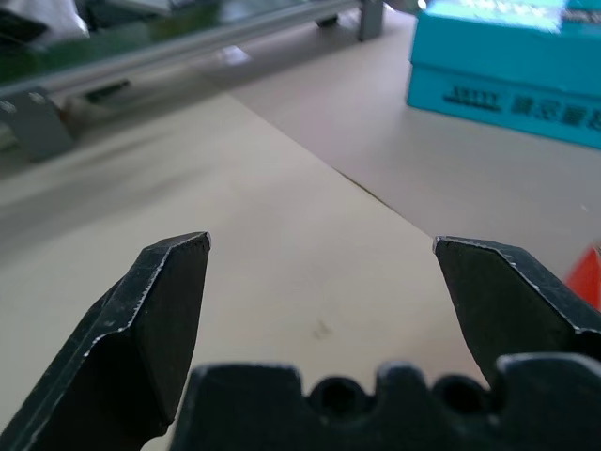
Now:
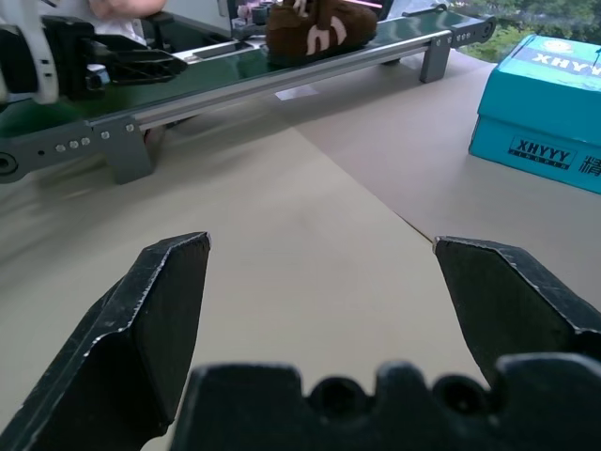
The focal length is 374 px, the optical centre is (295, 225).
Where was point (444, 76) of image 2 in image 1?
[380, 35]
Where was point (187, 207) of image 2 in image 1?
[113, 180]
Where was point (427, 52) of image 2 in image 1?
[363, 10]
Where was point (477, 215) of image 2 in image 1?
[416, 162]
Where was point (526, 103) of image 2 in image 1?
[456, 47]
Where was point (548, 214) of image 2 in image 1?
[484, 156]
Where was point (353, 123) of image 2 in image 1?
[290, 84]
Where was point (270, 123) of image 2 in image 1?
[203, 90]
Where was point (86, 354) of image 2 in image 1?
on the gripper
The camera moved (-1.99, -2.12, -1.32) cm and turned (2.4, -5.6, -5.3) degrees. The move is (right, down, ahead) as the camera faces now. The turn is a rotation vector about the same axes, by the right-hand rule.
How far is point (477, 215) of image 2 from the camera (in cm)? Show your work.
In image 1: (416, 162)
Lens distortion: small
Corrected for the turn = (416, 162) rotated by (-2.4, 5.6, 5.3) degrees = (462, 189)
Parallax in y = 189 - 215 = -26 px
Pixels from centre = 189 - 225 = -36 px
Depth = (focal length * move down - pixels from centre * move ahead) / parallax = (374 * (-2.12) - (-36) * (-1.32)) / (-26) = (-792.88 - 47.52) / (-26) = -840.4 / (-26) = 32.3 cm
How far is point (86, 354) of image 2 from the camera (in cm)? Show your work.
In image 1: it moves with the camera, so can't triangulate
Depth: about 5.5 cm
